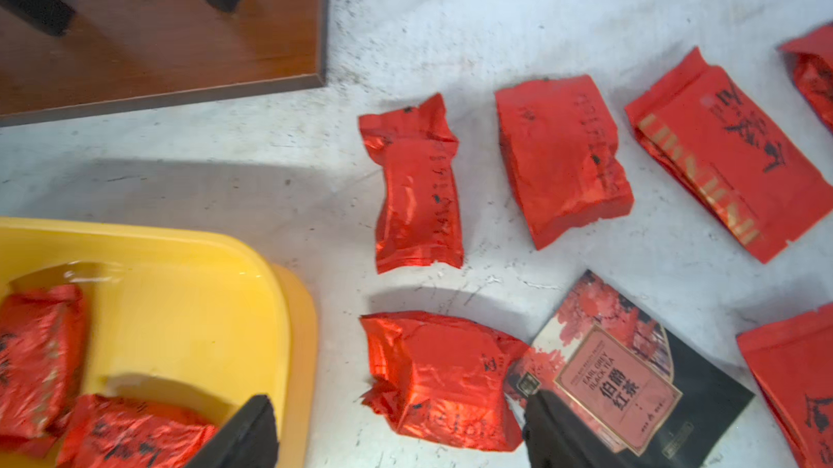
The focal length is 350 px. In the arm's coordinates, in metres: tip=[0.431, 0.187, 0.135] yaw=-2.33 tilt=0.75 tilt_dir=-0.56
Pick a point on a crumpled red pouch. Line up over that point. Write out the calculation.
Crumpled red pouch: at (440, 383)
Where the gripper would land: (432, 366)
Gap right in the image: about 0.005 m
Gap up in the image: about -0.008 m
Image right, in the arm's axes = (cos(yaw), sin(yaw)) = (cos(-2.33), sin(-2.33)) = (-0.688, -0.725)
Image up, in the arm's axes = (-sin(yaw), cos(yaw)) = (0.725, -0.688)
Move = gap right * image right + gap up * image up = 0.005 * (-0.688, -0.725) + (-0.008) * (0.725, -0.688) = (-0.009, 0.002) m
New position = tip + move = (0.431, 0.187) + (-0.009, 0.002) = (0.422, 0.189) m
Length of the move = sqrt((-0.009)^2 + 0.002^2) = 0.009 m
Lined up to begin with (within 0.02 m)? 0.009 < 0.02, so yes
